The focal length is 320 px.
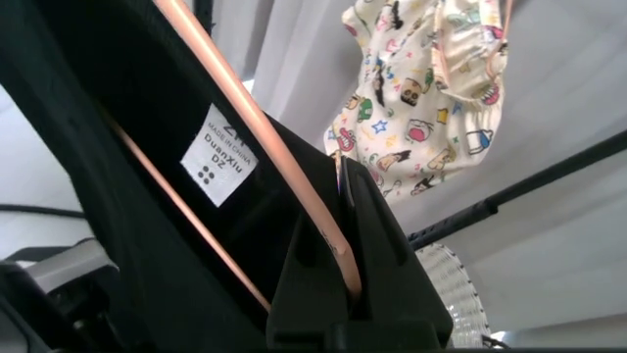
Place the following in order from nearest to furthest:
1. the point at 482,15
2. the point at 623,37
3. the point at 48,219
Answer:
1. the point at 482,15
2. the point at 623,37
3. the point at 48,219

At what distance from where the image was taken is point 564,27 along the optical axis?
585mm

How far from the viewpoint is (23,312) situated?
0.29 metres

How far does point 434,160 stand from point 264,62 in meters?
0.88

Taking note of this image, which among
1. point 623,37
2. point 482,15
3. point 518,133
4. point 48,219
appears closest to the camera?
point 482,15

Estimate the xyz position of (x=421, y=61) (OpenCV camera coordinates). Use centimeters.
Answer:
(15.9, -16.4, 45.2)

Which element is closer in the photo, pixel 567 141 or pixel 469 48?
pixel 469 48

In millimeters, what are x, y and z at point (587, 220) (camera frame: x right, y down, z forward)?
(650, 105, 732)

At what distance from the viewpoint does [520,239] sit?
2.874 feet

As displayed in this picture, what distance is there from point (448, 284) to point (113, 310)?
2.891ft

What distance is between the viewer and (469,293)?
33.10 inches

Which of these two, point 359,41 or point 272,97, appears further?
point 272,97

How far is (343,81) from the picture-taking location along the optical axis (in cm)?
97.6

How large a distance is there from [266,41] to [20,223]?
0.99 m

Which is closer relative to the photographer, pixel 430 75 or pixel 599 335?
pixel 430 75

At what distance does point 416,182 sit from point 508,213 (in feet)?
1.80

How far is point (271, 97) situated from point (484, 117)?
3.238 feet

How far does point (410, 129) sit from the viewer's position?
49.2cm

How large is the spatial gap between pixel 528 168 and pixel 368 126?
1.516 feet

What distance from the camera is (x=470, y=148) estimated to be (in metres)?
0.36

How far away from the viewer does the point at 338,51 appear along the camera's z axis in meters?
0.92

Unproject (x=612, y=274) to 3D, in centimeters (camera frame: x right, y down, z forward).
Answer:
(75.7, 24.7, 78.0)

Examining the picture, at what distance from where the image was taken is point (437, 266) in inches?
35.76
